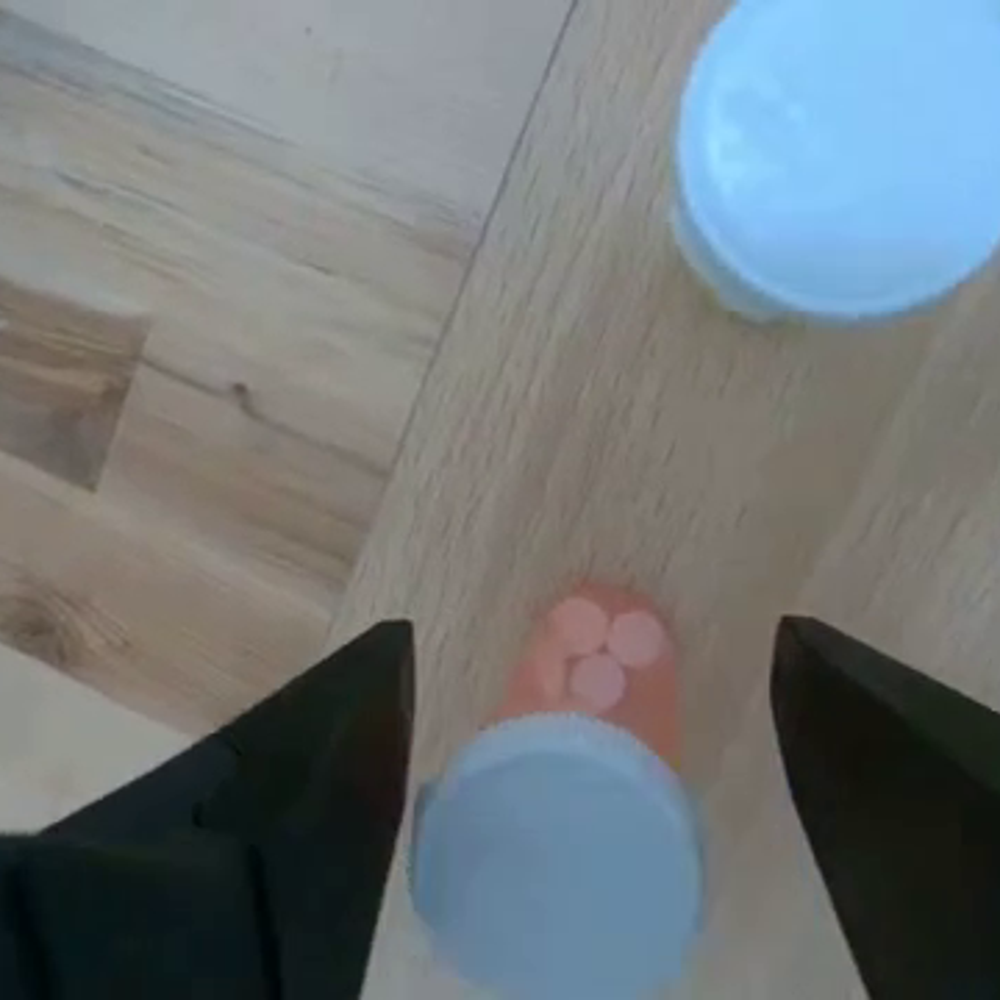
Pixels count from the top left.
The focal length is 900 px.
range to the white cap located at column 554, row 856 from gripper tips ... 0.034 meters.
